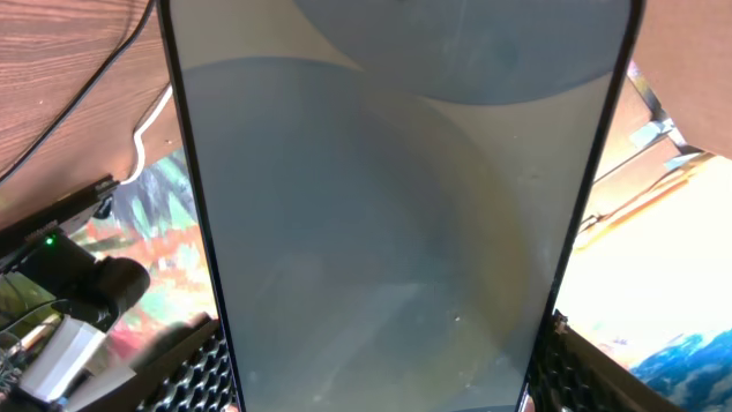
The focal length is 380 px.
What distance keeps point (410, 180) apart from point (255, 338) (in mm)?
51

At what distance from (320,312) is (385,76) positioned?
0.05m

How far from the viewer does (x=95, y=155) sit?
0.48 metres

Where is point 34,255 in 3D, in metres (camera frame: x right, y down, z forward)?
(-0.402, 0.060, 0.450)

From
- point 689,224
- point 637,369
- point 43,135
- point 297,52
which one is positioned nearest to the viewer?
point 297,52

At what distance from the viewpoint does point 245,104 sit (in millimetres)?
65

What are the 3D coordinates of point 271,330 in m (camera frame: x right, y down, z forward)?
(-0.021, 0.028, 0.085)

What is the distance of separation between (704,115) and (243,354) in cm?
86.9

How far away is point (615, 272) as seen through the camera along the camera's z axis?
1015 millimetres

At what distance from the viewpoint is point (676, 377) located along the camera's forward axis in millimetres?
1171

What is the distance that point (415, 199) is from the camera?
7.1 cm

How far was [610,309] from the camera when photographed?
1.07 m

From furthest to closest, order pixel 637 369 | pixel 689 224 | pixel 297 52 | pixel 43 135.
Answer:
pixel 637 369, pixel 689 224, pixel 43 135, pixel 297 52

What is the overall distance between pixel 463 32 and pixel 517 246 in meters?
0.04

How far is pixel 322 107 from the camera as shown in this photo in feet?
0.21

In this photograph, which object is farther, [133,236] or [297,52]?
[133,236]

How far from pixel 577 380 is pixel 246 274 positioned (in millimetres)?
75

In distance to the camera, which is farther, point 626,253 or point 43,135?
point 626,253

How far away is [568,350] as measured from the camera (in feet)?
0.27

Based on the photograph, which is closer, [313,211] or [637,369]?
[313,211]

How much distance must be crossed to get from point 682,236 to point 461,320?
3.846 ft

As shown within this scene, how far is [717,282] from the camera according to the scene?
993mm

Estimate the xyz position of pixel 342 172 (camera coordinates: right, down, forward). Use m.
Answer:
(-0.004, -0.006, 0.070)
